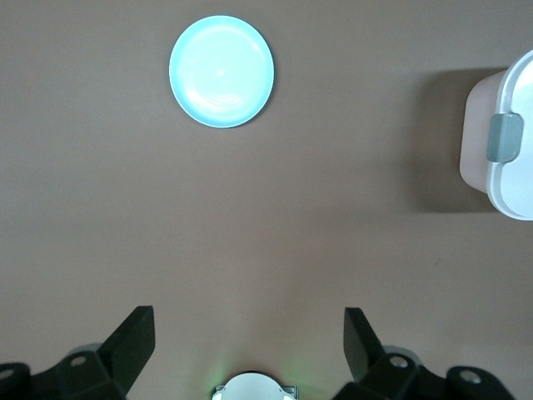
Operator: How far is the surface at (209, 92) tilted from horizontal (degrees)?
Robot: 1
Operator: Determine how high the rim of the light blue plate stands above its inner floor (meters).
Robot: 0.010
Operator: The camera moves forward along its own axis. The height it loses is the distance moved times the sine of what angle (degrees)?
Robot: 77
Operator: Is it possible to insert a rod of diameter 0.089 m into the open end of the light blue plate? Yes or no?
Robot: Yes
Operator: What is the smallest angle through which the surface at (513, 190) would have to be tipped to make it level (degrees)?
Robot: 1
